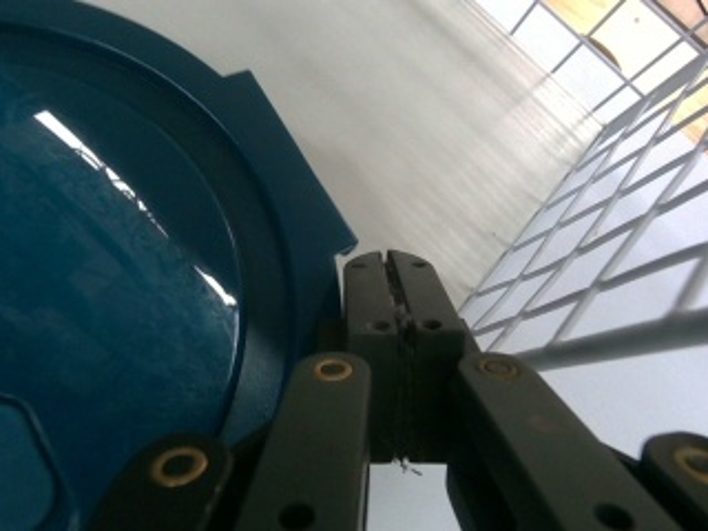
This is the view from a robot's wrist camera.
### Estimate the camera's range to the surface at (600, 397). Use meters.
0.190 m

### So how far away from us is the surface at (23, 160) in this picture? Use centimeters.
8.0 cm

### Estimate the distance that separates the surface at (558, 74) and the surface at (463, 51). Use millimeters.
48 mm

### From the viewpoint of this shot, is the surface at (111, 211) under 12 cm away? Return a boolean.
true

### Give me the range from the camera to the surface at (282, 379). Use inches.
3.3 in

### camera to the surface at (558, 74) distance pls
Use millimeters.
219 mm

